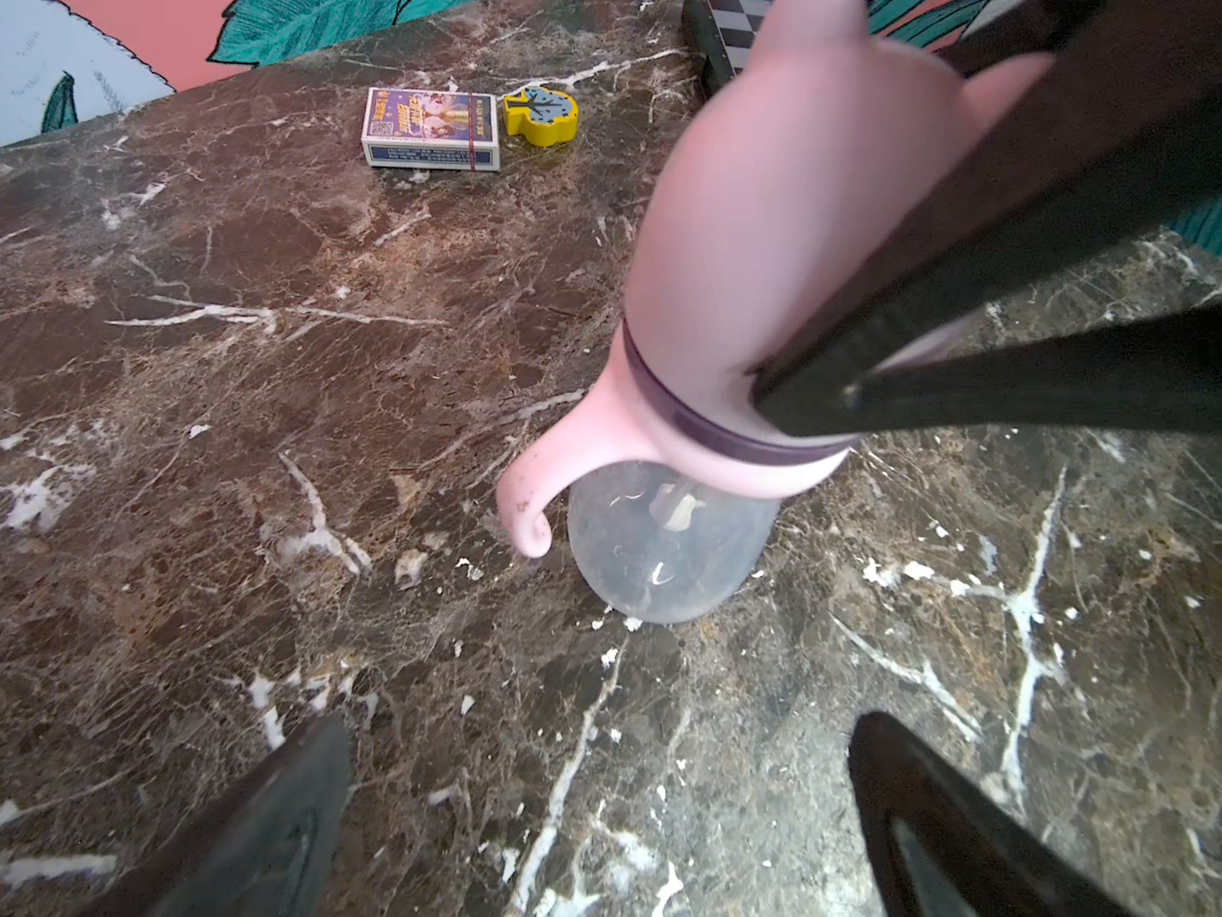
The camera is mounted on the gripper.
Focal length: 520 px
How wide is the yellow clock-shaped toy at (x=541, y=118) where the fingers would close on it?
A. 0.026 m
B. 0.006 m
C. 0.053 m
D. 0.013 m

C.

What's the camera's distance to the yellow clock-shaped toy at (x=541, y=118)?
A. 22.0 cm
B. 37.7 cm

B.

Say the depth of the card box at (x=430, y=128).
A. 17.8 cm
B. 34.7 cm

B.

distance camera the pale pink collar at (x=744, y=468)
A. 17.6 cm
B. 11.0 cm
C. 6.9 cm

B.

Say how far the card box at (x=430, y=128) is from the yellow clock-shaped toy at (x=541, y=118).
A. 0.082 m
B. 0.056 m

A.

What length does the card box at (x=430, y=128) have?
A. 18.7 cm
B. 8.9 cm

B.

